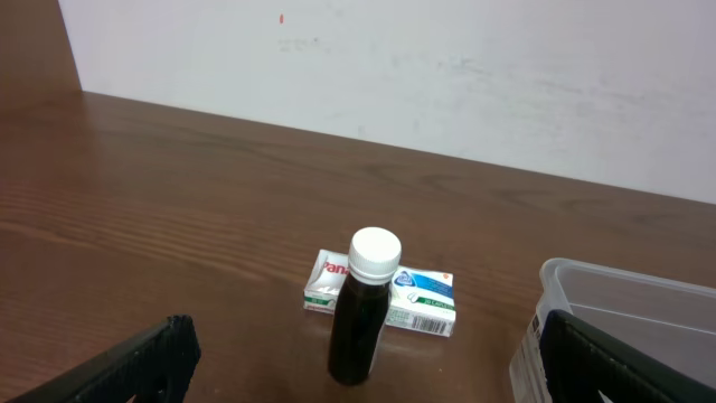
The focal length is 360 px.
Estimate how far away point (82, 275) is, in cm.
30.1
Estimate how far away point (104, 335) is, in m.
0.26
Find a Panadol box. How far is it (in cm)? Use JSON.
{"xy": [421, 311], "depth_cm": 28.0}
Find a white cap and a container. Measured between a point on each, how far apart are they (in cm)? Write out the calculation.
White cap: at (374, 253), depth ≈ 20.5 cm
Container: at (655, 311), depth ≈ 24.3 cm
Gap in the image plane ≈ 19.6 cm
Depth gap = 24.3 - 20.5 = 3.8 cm
Total distance = sqrt(gap in the image plane^2 + depth gap^2) = sqrt(19.6^2 + 3.8^2) = 20.0 cm
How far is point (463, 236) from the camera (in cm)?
42.3
